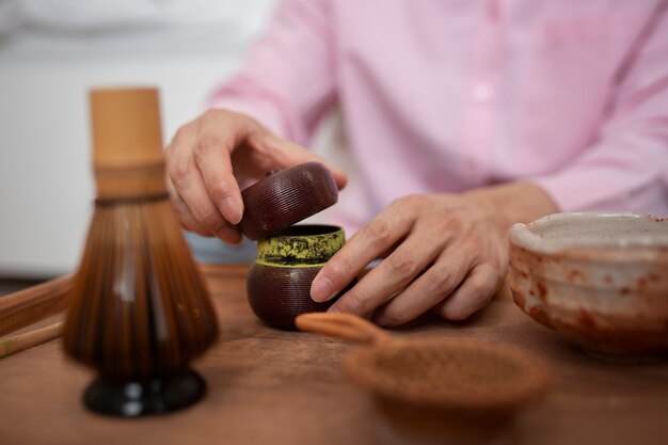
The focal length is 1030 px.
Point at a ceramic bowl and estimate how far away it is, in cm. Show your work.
Pixel: (595, 281)
Opposite edges: (510, 234), (666, 319)
Span in pixels = sqrt((666 - 510)**2 + (319 - 234)**2) = 178 px
Physical span ~ 8.5 cm
Depth = focal length * physical span / span in pixels = 1030 * 8.5 / 178 = 49.2 cm
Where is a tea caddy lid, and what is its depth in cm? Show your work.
Pixel: (286, 199)
Opposite edges: (239, 223), (332, 176)
Span in pixels = sqrt((332 - 239)**2 + (223 - 176)**2) = 104 px
Physical span ~ 5.7 cm
Depth = focal length * physical span / span in pixels = 1030 * 5.7 / 104 = 56.5 cm
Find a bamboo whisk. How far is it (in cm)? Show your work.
Pixel: (137, 271)
Opposite edges: (124, 92), (146, 412)
Span in pixels = sqrt((146 - 124)**2 + (412 - 92)**2) = 321 px
Physical span ~ 14.6 cm
Depth = focal length * physical span / span in pixels = 1030 * 14.6 / 321 = 46.8 cm
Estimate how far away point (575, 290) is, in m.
0.491
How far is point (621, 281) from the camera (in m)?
0.479
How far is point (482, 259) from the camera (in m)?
0.604
